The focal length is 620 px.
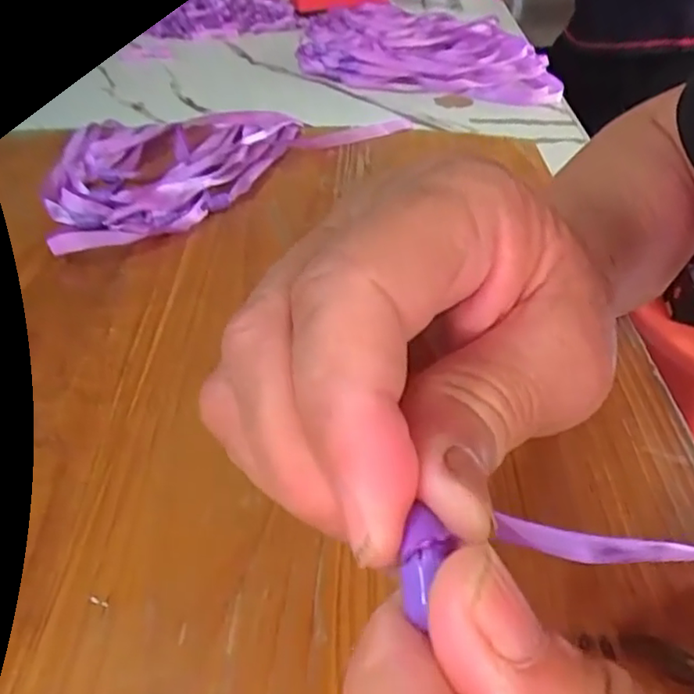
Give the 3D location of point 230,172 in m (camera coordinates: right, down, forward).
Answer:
(-0.078, -0.117, 0.412)

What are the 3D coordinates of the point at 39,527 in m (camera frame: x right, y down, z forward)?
(-0.104, 0.061, 0.208)

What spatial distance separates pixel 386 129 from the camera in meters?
0.459

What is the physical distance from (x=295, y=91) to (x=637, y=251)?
0.578 m

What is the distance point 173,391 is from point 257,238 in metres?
0.130

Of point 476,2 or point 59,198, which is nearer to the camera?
point 59,198

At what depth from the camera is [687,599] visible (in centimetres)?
18.8

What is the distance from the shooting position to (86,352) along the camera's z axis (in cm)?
27.5

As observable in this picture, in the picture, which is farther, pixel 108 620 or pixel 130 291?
pixel 130 291

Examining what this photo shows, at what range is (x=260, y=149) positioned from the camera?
1.414ft

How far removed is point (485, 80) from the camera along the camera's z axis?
0.663 m

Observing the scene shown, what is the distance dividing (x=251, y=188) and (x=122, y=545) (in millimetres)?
257

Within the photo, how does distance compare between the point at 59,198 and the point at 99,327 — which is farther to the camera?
the point at 59,198

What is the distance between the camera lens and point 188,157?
0.424 meters

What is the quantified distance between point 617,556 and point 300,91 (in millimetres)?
669

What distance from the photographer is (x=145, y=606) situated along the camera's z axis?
0.604 ft

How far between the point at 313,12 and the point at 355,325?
982 mm

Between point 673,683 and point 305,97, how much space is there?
0.691 metres

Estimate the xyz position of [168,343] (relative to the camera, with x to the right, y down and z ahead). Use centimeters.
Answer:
(-7.9, -0.2, 27.3)

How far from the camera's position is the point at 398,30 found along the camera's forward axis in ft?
2.690

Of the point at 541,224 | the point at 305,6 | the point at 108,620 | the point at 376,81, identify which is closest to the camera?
the point at 541,224

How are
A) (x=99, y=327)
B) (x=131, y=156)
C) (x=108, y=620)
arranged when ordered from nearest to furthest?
(x=108, y=620)
(x=99, y=327)
(x=131, y=156)

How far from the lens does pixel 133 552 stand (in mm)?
198
